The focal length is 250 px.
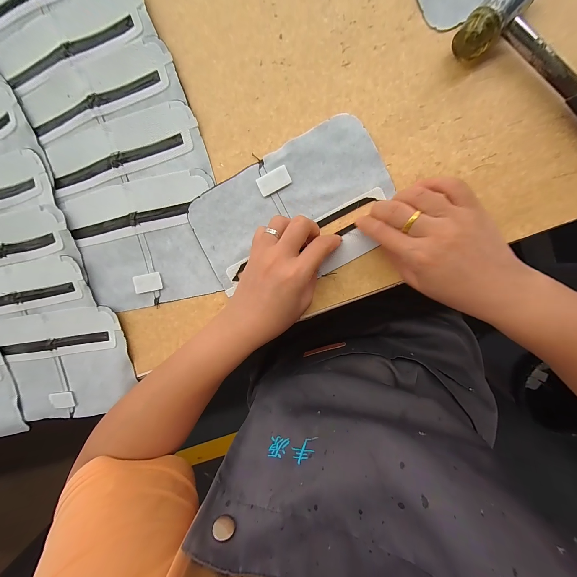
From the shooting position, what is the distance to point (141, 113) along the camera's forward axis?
25.2 centimetres

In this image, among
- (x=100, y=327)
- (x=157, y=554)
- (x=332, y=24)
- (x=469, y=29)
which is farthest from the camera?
(x=100, y=327)

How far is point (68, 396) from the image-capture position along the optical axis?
0.954 feet

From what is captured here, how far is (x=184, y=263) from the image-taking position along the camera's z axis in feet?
0.88

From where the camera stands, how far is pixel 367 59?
0.23 meters

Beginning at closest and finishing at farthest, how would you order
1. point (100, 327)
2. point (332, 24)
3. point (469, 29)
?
point (469, 29)
point (332, 24)
point (100, 327)

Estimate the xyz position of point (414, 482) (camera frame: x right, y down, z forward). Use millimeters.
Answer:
(91, 140, 178)

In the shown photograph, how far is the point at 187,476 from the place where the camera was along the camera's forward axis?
0.776 ft

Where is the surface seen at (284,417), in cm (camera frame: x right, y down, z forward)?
(-0.3, 11.9, 22.8)

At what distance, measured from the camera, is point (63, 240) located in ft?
0.89

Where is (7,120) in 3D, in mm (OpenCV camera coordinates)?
(-308, -183, 270)

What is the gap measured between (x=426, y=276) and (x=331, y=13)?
257 millimetres

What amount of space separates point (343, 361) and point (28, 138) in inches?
17.73

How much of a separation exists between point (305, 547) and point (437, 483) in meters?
0.10

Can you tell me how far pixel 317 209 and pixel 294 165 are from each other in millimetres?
48

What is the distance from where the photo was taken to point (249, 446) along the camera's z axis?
0.21 meters

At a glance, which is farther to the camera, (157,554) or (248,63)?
(248,63)

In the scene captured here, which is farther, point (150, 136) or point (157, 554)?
point (150, 136)

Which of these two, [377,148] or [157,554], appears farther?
[377,148]

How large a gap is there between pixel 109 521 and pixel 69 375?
19.1 centimetres

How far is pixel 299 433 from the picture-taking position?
210 millimetres

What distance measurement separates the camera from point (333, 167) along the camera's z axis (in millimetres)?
243

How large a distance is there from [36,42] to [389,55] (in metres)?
0.35
